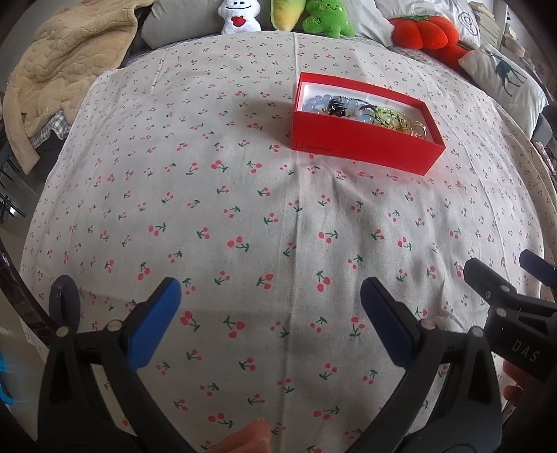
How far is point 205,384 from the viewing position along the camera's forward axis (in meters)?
0.118

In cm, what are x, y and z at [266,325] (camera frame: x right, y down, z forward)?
(-0.2, 7.7, 14.3)

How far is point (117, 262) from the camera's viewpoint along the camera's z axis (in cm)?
17.0

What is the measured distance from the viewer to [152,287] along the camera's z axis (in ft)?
0.524

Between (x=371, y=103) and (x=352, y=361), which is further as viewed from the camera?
(x=371, y=103)

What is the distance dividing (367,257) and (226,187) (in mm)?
145

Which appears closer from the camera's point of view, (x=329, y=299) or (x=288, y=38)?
(x=329, y=299)

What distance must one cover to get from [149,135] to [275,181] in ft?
0.669

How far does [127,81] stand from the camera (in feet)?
1.167

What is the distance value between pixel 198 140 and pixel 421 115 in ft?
0.965

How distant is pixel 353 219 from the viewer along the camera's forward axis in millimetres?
189

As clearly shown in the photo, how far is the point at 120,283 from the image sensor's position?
16.0 cm

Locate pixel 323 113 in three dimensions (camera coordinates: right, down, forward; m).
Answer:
(0.060, -0.116, 0.209)

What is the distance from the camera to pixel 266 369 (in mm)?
124

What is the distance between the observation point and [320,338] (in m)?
0.135

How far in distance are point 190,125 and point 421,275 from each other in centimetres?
32.1

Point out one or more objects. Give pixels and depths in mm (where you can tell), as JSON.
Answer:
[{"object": "red open box", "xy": [362, 149], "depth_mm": 207}, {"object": "beige blanket", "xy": [63, 66]}]

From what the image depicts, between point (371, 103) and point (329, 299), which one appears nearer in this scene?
point (329, 299)
